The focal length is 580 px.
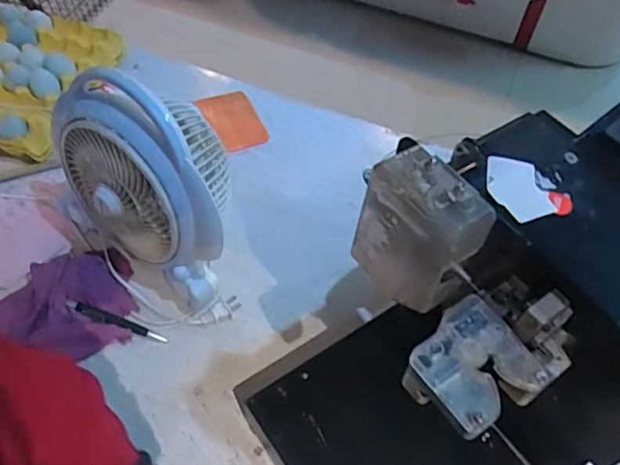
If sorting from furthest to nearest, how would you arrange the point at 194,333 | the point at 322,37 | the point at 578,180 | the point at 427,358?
the point at 322,37, the point at 194,333, the point at 578,180, the point at 427,358

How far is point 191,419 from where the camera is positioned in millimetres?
635

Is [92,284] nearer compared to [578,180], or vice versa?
[578,180]

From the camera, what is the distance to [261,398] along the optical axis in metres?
0.597

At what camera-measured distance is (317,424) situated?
57.3cm

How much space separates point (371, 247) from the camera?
38.4 centimetres

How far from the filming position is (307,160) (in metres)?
0.866

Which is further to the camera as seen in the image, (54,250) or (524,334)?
(54,250)

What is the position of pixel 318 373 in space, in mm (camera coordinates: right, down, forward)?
(9, 148, 607)

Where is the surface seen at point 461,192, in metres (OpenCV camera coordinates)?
(0.087, -0.023, 0.331)

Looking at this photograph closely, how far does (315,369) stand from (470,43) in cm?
181.0

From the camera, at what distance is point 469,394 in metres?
0.303

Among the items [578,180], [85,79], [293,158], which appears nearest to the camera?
[578,180]

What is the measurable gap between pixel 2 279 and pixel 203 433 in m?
0.327

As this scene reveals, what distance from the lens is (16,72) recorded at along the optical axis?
867 mm

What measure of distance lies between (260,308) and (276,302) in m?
0.022

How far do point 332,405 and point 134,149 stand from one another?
336 millimetres

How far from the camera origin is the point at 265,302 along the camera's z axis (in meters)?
0.728

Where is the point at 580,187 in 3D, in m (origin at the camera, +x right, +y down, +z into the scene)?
(0.163, -0.027, 0.347)

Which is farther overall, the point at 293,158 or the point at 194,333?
the point at 293,158

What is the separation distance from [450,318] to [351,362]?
0.983 feet

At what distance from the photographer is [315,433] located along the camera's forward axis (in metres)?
0.569

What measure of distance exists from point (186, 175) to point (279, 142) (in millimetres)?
316
